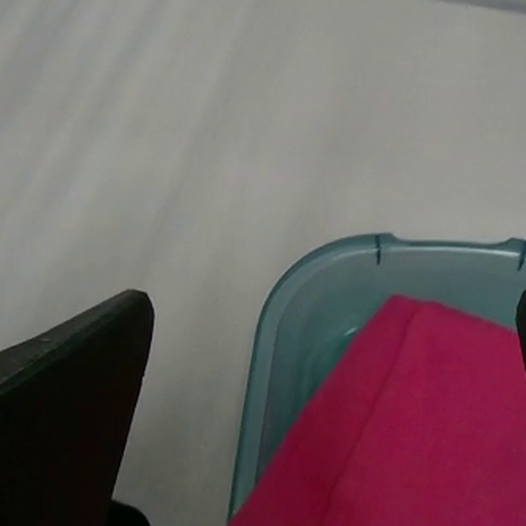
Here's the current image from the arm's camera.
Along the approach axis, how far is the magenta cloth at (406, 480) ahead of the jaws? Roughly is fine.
About 4 centimeters
